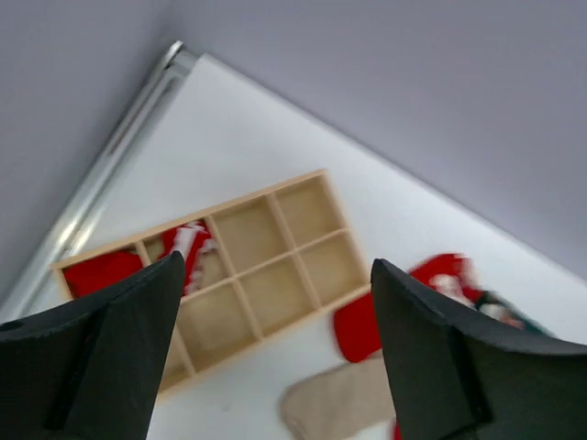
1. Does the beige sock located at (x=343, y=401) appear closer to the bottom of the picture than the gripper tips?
Yes.
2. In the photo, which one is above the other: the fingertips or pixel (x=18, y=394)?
The fingertips.
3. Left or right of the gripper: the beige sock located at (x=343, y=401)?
Right.
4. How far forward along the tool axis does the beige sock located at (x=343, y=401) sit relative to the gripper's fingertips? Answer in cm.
Approximately 2.9 cm.
